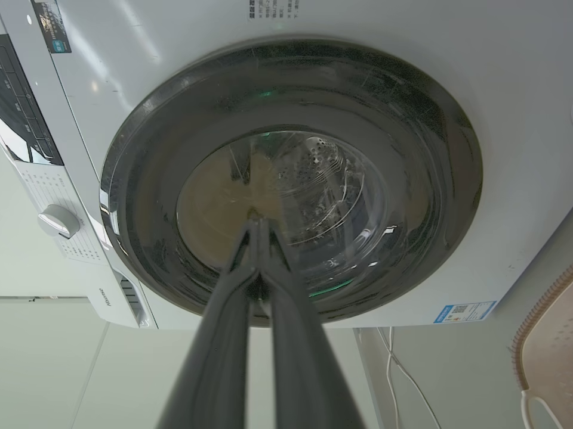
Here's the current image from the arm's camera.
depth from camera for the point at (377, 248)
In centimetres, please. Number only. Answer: 48.4
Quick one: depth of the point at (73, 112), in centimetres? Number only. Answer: 33.3
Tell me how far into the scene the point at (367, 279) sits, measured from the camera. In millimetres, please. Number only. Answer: 515
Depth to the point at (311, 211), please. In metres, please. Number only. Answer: 0.479
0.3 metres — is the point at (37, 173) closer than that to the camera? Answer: No
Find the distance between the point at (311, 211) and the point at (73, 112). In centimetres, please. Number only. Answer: 35.6
